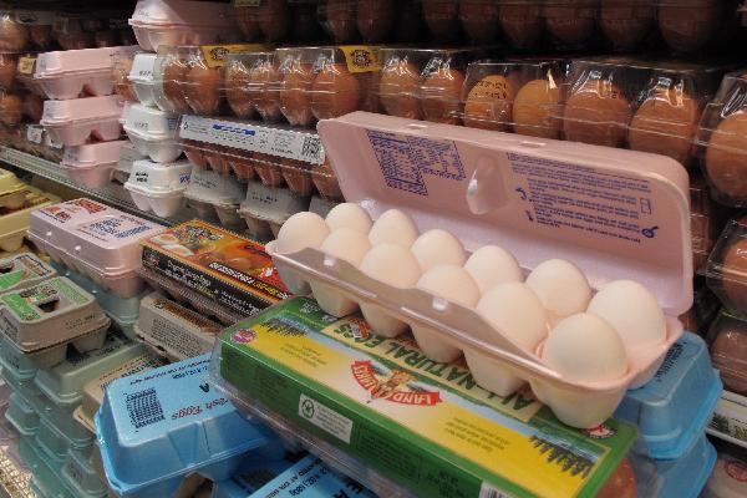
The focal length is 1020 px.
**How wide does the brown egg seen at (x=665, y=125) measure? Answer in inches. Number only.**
1.8

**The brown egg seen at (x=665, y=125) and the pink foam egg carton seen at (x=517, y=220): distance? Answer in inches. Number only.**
5.3

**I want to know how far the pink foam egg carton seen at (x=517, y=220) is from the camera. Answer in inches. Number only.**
30.9

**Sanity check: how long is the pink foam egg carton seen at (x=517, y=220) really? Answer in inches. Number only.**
10.4

